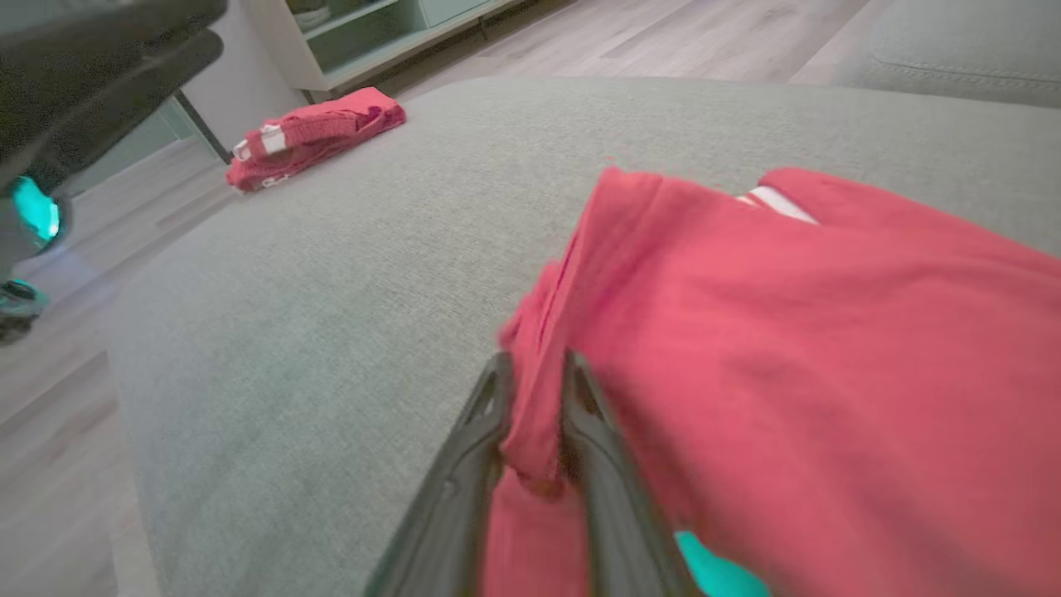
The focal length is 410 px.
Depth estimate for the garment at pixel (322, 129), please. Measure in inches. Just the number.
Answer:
14.4
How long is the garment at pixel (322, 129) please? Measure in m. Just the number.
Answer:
0.180
